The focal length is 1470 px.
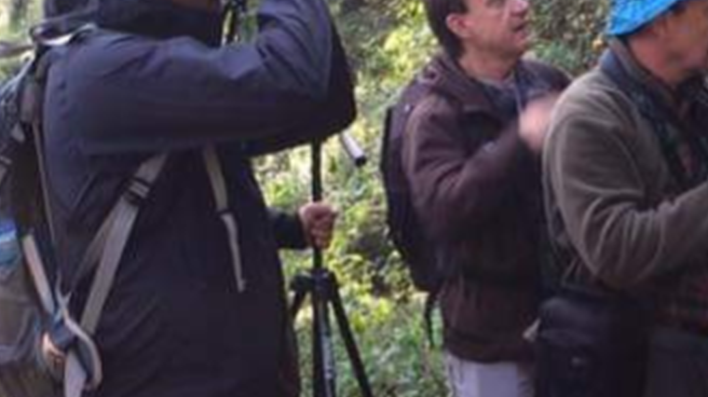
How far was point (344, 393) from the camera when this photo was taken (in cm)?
675

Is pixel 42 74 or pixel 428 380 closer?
pixel 42 74

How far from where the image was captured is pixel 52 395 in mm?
3207

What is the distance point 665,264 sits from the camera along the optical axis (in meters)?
3.09

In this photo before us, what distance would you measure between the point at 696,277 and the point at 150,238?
1.23m

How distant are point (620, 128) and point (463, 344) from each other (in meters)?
1.08

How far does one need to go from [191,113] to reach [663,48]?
1.12m

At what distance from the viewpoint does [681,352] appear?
332 cm

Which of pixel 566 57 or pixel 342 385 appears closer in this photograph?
pixel 342 385

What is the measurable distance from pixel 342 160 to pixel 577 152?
8.73 meters

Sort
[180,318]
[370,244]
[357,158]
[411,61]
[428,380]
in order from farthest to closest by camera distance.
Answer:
1. [411,61]
2. [370,244]
3. [428,380]
4. [357,158]
5. [180,318]

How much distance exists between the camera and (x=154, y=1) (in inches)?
121

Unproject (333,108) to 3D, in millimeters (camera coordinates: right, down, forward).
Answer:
(-42, -188, 3145)

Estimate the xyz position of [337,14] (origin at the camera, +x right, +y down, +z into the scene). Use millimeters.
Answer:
(-185, -2224, 18060)

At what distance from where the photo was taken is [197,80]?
286 cm

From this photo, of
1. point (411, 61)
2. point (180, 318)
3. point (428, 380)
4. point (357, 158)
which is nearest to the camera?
point (180, 318)

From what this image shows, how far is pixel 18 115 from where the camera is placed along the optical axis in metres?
3.11

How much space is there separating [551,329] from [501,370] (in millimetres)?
682

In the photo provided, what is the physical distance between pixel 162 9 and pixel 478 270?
1.33 meters

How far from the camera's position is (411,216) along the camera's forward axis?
4.15m

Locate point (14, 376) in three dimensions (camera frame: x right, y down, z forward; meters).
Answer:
(-0.72, 0.38, 3.19)

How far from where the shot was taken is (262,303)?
3.10 metres
